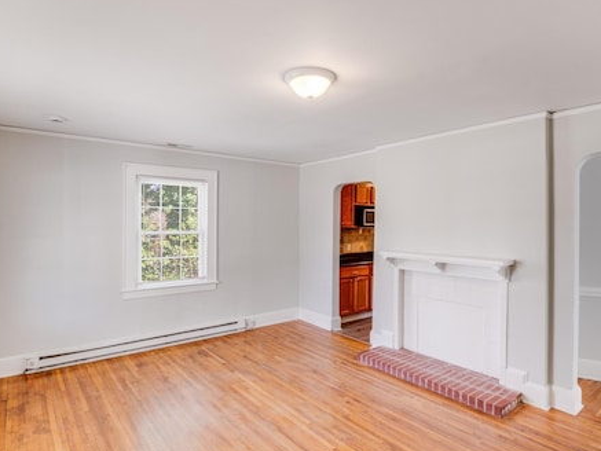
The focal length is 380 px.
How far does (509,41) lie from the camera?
1.93 meters

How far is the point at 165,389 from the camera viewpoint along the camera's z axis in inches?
142

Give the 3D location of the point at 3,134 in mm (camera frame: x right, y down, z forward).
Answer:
(-2945, -912, 3945)

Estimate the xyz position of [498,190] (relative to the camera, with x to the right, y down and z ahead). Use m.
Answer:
(1.83, -0.32, 3.43)

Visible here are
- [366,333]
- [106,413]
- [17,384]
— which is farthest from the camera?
[366,333]

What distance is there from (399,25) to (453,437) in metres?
2.71

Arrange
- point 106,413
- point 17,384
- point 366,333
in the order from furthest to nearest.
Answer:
point 366,333, point 17,384, point 106,413

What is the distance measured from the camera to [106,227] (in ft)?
14.7

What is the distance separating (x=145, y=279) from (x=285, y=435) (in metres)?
2.84

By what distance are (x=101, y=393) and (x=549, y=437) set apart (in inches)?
145

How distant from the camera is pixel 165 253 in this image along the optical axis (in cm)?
499

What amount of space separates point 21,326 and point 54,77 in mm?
2733

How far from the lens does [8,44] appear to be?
2.14 metres

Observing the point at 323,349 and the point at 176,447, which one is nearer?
the point at 176,447

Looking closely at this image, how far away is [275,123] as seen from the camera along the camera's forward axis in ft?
12.0

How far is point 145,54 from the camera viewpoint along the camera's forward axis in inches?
87.5

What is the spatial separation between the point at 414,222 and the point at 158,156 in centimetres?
319

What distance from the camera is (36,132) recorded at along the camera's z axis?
13.5ft

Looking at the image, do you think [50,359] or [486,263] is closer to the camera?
[486,263]

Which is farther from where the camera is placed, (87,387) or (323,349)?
(323,349)

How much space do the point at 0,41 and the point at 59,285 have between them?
2828mm

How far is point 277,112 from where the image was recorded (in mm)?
3291

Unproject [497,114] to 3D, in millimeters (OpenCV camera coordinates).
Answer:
(1703, -955, 3213)
